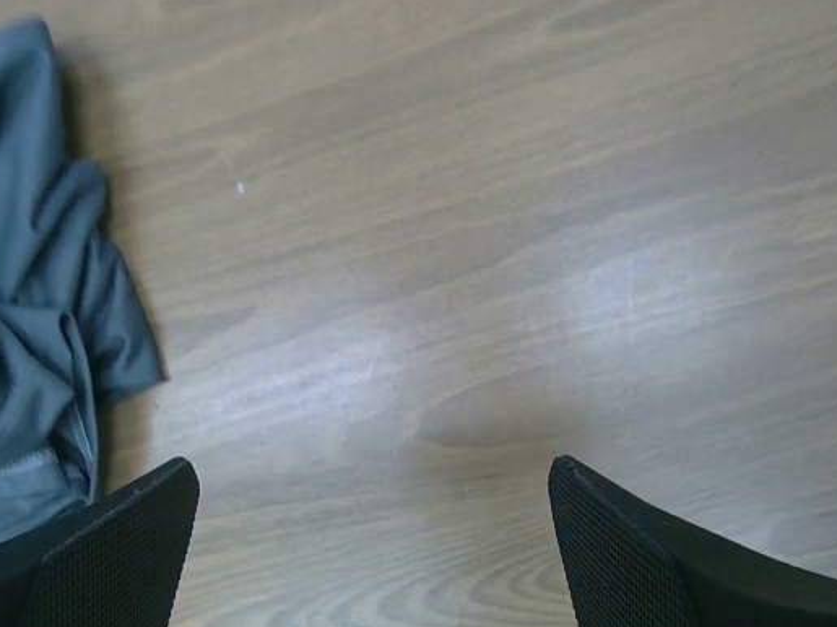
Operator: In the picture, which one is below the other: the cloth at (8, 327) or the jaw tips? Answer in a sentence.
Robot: The jaw tips appear below the cloth at (8, 327) in the picture.
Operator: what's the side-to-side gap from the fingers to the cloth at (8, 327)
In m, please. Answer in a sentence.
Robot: Compared with the fingertips, the cloth sits off to the side by 0.151 m to the left.
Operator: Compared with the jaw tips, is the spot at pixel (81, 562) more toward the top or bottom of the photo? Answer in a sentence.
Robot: The spot at pixel (81, 562) is nearer the bottom of the photo than the jaw tips.
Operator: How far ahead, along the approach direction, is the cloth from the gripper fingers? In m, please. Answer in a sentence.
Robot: The forward offset of the cloth from the gripper's fingertips along the gripper's pointing direction is 0.106 m.
